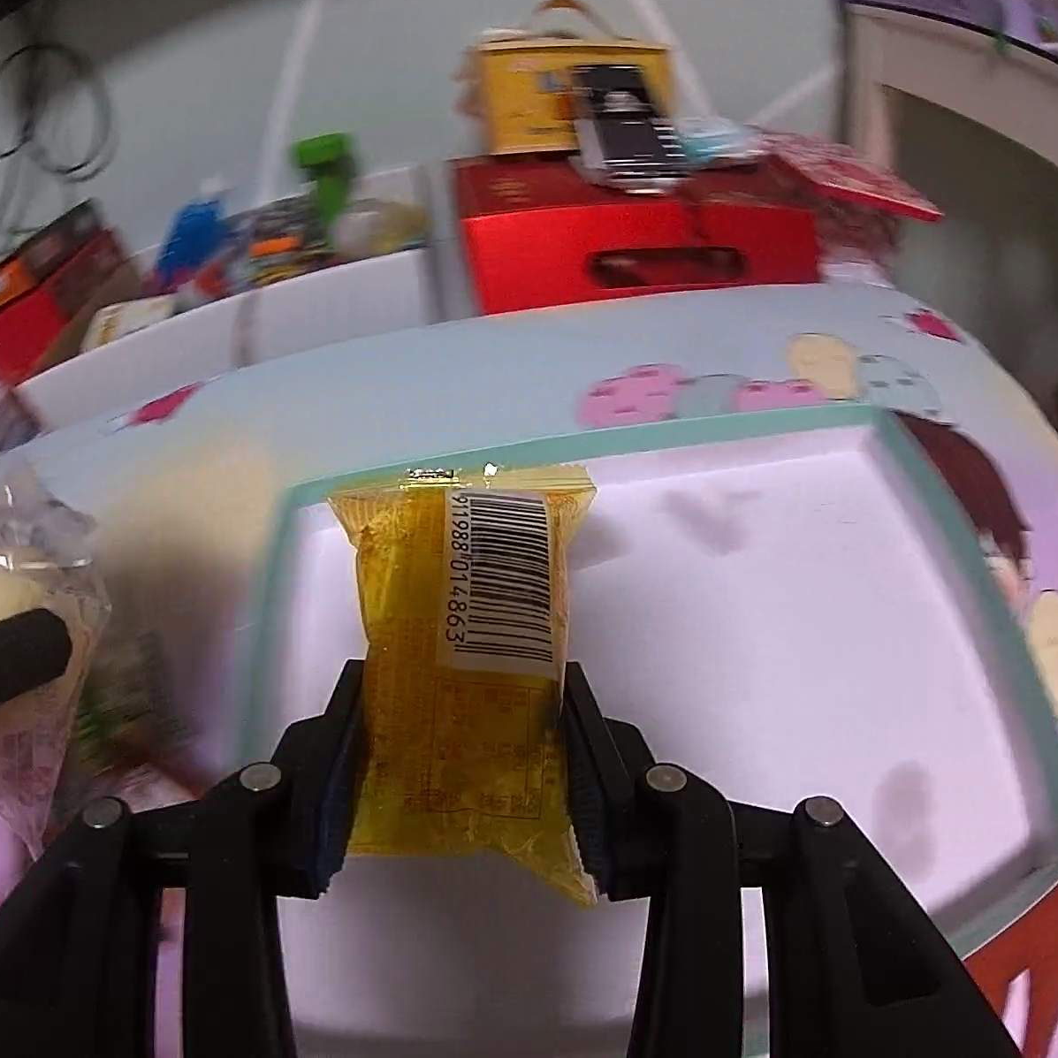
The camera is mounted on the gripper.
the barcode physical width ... 21 millimeters
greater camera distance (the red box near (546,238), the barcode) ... the red box
